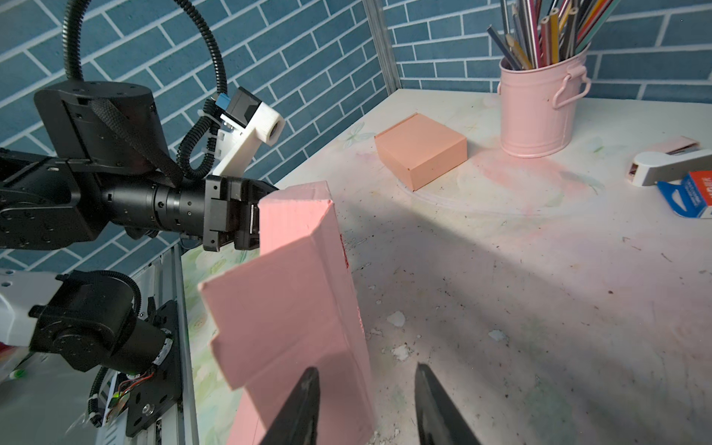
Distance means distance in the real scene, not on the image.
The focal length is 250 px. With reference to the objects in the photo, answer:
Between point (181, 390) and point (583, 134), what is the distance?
65.5 centimetres

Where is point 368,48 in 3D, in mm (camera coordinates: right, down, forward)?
(38, -462, 739)

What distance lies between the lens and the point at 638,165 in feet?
0.897

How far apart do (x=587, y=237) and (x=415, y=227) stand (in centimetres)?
19.3

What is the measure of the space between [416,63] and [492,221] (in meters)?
0.554

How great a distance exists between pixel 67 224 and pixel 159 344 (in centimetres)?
22.9

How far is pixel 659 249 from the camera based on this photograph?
0.232 meters

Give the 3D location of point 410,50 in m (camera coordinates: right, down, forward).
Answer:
(0.148, -0.432, 0.698)

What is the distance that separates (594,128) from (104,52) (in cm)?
81.1

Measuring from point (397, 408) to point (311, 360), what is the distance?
0.180 m

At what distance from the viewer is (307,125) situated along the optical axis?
717 millimetres

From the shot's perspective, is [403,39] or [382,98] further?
[382,98]

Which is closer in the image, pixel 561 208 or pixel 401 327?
pixel 401 327

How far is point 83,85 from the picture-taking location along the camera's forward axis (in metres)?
0.211

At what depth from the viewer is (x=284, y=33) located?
612mm

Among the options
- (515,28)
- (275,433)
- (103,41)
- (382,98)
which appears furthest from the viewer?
(382,98)

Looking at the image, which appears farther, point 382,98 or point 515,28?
point 382,98

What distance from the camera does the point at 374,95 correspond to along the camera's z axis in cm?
80.4

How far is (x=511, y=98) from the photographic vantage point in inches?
13.49

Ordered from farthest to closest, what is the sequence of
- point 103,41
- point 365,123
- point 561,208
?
point 365,123
point 103,41
point 561,208

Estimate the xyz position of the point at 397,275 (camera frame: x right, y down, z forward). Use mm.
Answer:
(55, 65, 326)

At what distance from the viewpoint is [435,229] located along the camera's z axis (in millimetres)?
352

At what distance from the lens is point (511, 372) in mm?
213
